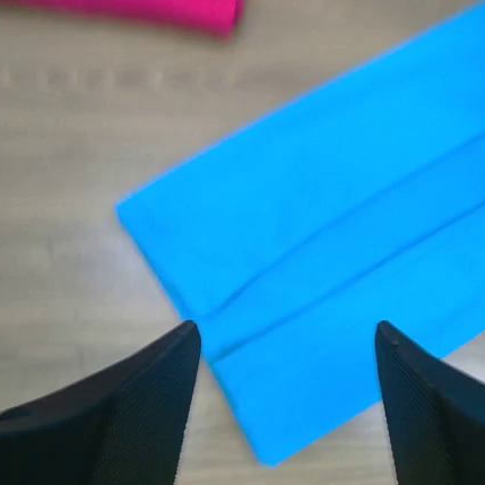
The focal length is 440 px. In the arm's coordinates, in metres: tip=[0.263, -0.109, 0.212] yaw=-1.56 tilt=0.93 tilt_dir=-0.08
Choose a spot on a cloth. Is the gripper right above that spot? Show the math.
Cloth: pixel (425, 192)
Spot straight below the gripper: (266, 314)
Error right in the picture: about 0.129 m
Error up in the picture: about 0.098 m
Picture right, in the arm's axes = (cos(yaw), sin(yaw)) = (cos(-1.56), sin(-1.56)) = (0.011, -1.000)
Picture up, in the arm's axes = (-sin(yaw), cos(yaw)) = (1.000, 0.011)
Move = error right * picture right + error up * picture up = 0.129 * (0.011, -1.000) + 0.098 * (1.000, 0.011) = (0.099, -0.128) m
New position = tip + move = (0.263, -0.109) + (0.099, -0.128) = (0.362, -0.237) m
Length of the move = sqrt(0.099^2 + (-0.128)^2) = 0.162 m
Lined up (within 0.02 m)? 0.162 >= 0.02, so no
